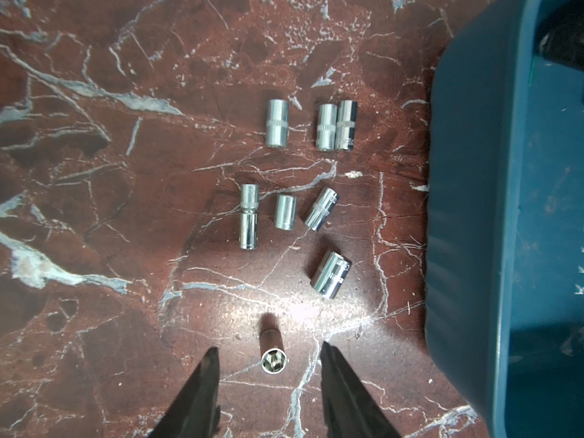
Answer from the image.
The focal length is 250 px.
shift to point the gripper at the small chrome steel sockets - right by 8 mm; up by 25 mm
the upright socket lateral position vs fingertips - right by 2 mm
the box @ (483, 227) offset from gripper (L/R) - right by 96 mm
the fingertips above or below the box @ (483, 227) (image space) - below
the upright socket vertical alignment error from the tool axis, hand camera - down by 50 mm
